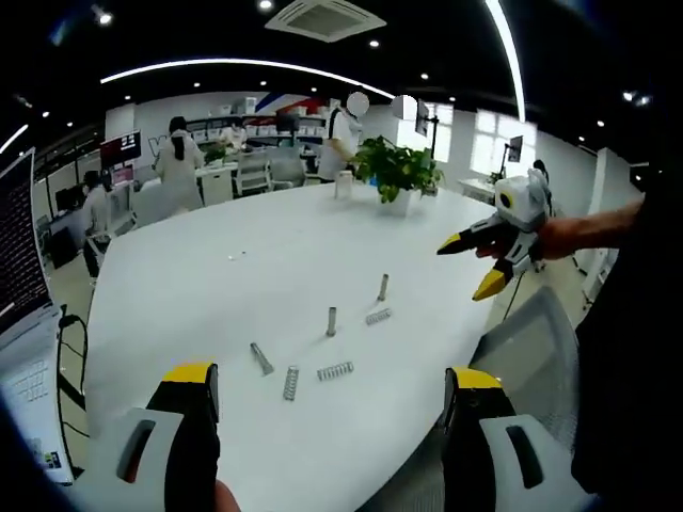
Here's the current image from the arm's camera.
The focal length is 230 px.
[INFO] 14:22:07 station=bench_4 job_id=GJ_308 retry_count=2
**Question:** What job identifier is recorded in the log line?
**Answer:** The recorded job identifier is GJ_308.

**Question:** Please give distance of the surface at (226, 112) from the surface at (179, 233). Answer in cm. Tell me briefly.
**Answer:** Around 552.8cm, point to point.

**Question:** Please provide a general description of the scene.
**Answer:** The photo shows an office or laboratory with a dark ceiling and bright strip lighting, viewed from behind a gripper with yellow-tipped jaws. Small metal springs and pins lie on a large white table, with a leafy green plant towards its far end and an open laptop at the left. Several people are in the background, and a hand at the right holds another yellow-tipped gripping device.

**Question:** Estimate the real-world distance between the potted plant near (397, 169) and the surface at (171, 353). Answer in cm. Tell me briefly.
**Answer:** Just about 90.2cm.

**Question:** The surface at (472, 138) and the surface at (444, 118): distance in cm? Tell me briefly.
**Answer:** About 92.1cm.

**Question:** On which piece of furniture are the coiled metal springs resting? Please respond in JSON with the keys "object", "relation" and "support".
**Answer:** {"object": "springs", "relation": "on", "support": "white table"}

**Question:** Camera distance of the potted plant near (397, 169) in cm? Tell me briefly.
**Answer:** 80.2cm, roughly.

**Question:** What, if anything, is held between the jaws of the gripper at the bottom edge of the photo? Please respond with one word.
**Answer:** Nothing

